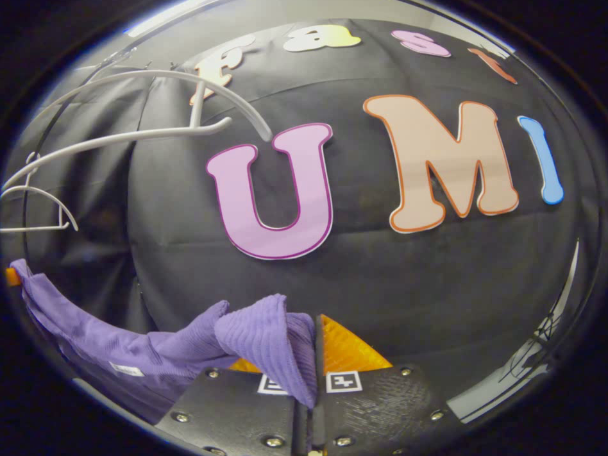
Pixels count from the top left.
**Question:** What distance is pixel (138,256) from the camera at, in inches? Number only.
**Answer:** 17.7

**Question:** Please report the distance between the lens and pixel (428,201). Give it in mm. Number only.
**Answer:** 323

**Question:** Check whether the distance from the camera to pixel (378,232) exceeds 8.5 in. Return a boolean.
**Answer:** true

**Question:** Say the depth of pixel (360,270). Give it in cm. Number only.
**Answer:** 35.8

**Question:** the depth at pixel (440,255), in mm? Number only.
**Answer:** 324

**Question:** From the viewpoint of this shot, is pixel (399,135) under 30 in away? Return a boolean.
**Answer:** true

